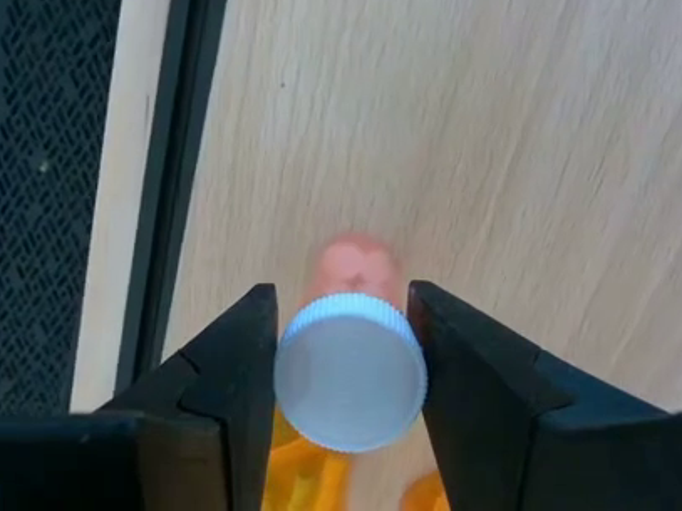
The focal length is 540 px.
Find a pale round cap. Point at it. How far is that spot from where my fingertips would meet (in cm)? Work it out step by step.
Where the fingertips would meet: pixel (340, 309), depth ≈ 11.0 cm
Pale round cap: pixel (349, 367), depth ≈ 9.0 cm
Ahead = object depth - fingertip depth = 9.0 - 11.0 = -2.0 cm
Right of the fingertips ≈ 0.0 cm
Down from the fingertips ≈ 0.6 cm
Straight-line distance = √(ahead² + right² + down²) = √((-2.0)² + 0.0² + 0.6²) = 2.1 cm
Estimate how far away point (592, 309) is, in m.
0.14
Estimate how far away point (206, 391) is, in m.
0.06
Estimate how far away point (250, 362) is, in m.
0.07
